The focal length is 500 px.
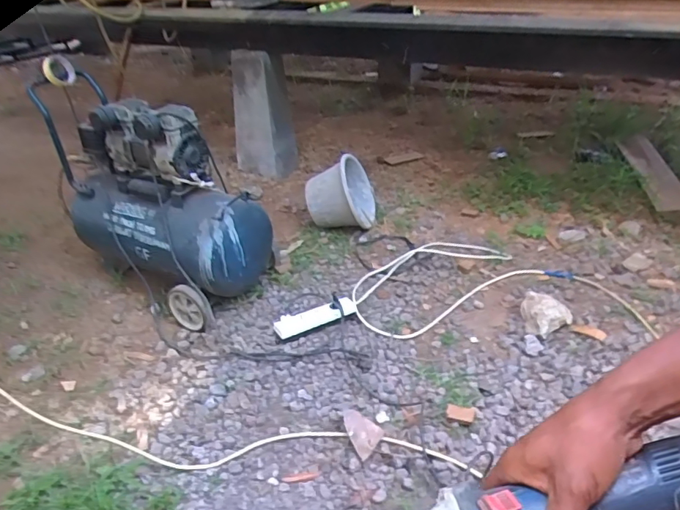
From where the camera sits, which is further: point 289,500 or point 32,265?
point 32,265

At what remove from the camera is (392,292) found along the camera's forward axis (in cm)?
158.0

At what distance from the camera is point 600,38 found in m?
1.482

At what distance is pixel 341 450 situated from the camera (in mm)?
1087

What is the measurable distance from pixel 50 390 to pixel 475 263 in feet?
4.291

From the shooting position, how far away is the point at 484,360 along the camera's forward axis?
134.2cm

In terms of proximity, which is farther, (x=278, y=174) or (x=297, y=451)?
(x=278, y=174)

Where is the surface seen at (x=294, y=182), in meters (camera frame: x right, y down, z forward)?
(-0.202, -0.326, 2.245)

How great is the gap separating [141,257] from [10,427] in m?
0.534

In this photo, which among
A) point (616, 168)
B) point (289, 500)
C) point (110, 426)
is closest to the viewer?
point (289, 500)

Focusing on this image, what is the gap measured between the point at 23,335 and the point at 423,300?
114.9 centimetres

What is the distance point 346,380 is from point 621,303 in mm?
848

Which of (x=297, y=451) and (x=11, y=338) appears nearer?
(x=297, y=451)

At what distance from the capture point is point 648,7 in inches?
52.99

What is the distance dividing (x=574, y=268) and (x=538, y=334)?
376mm

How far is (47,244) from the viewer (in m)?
1.784

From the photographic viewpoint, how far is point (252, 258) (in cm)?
143.5

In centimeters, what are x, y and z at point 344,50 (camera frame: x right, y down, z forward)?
(1.5, -76.3, 186.9)

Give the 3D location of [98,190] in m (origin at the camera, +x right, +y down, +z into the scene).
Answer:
(-0.715, -0.190, 1.485)

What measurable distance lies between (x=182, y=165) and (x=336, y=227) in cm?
72.3

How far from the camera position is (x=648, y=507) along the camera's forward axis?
1.210ft

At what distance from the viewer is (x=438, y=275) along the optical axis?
167.1cm

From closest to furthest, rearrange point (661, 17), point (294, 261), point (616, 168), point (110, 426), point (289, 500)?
point (289, 500)
point (110, 426)
point (661, 17)
point (294, 261)
point (616, 168)
